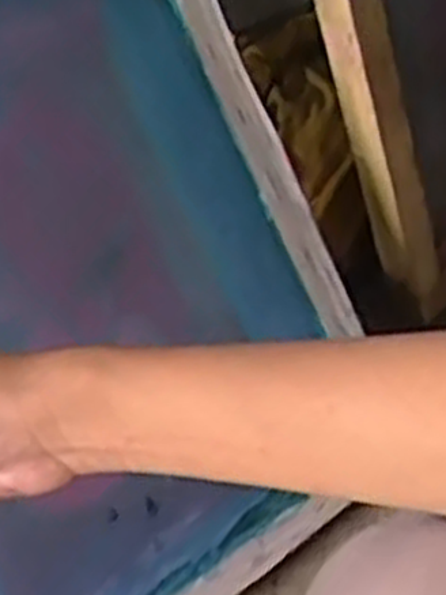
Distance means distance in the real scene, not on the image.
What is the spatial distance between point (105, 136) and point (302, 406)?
0.403 meters

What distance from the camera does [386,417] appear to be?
0.315 meters

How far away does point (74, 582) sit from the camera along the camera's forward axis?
66.8cm

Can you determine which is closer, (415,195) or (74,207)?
(74,207)

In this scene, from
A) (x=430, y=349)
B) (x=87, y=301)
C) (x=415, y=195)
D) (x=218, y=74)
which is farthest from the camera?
(x=415, y=195)

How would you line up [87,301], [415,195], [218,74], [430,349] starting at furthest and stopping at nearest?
1. [415,195]
2. [218,74]
3. [87,301]
4. [430,349]

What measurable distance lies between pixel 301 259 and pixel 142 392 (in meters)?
0.430

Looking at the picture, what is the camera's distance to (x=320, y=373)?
320mm

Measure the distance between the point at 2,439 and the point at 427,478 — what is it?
13.3 cm

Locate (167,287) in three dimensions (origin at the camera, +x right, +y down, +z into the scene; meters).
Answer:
(-0.035, -0.007, 0.679)

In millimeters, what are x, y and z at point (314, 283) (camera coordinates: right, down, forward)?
(67, -10, 756)

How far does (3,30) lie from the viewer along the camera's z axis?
662mm

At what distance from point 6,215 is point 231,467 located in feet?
1.156

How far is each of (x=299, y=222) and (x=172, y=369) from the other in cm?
43.0

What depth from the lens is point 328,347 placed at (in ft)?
1.064

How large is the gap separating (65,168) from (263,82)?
0.801 feet

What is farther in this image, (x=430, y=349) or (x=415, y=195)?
(x=415, y=195)

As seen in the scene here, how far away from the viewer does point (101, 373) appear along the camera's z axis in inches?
13.08

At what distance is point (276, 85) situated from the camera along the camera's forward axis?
0.853m

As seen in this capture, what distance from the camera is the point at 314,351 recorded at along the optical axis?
324 millimetres

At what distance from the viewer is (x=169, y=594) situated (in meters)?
0.693

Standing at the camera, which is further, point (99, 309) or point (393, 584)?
point (99, 309)

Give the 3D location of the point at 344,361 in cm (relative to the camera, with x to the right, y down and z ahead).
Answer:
(3.8, 2.0, 32.0)
